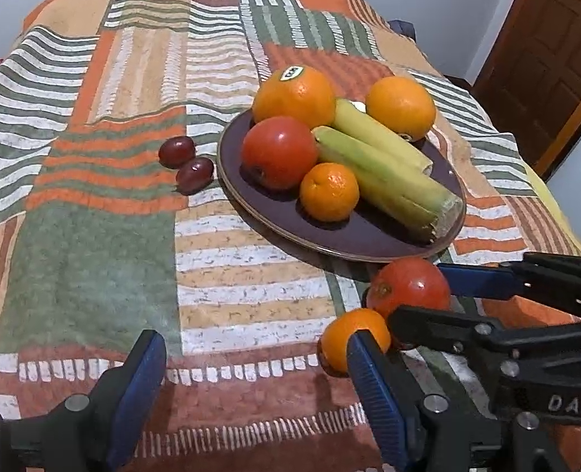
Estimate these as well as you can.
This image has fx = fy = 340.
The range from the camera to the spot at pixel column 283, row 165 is 0.205 m.
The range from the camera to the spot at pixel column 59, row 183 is 0.191 m.
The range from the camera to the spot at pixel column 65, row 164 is 0.208 m.
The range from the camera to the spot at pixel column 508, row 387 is 0.085 m.
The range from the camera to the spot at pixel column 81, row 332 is 0.135 m.
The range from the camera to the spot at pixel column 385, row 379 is 0.087 m.
